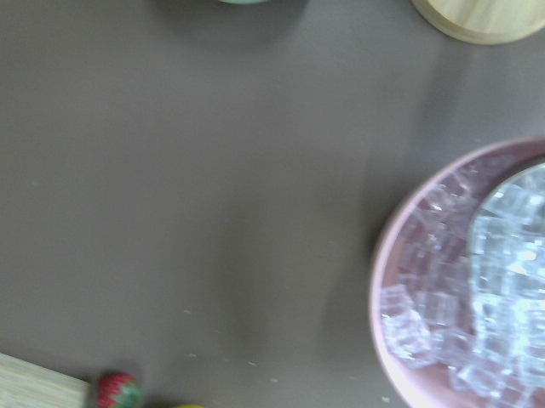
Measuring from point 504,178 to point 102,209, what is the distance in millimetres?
304

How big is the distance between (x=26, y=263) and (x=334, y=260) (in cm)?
26.8

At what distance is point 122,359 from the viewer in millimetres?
348

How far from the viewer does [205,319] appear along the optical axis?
13.57 inches

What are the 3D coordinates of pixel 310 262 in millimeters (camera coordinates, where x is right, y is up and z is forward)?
(32, -52, 340)

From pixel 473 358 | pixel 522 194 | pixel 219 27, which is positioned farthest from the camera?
pixel 219 27

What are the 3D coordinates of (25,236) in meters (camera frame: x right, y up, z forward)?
(-0.215, -0.030, 0.341)

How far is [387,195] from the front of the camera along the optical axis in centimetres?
33.5

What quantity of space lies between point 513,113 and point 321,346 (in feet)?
0.843

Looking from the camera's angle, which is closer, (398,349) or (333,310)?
(398,349)

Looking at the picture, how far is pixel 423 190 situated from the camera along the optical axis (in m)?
0.236

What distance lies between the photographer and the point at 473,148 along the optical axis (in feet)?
1.089

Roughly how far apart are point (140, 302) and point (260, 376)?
12.4 centimetres

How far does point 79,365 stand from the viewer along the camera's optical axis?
0.348 m

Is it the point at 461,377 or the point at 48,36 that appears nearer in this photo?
the point at 461,377

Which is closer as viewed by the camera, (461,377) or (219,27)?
(461,377)

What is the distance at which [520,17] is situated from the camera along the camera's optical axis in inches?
12.50

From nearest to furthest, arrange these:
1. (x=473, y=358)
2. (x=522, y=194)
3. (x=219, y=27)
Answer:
1. (x=522, y=194)
2. (x=473, y=358)
3. (x=219, y=27)

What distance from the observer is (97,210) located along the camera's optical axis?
0.339 metres

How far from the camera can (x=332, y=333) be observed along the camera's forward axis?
1.129 feet

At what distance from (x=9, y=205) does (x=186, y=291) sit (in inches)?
6.70

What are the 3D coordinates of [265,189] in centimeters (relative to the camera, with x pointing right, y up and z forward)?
(-0.7, 1.1, 33.7)

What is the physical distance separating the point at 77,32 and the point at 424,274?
345mm
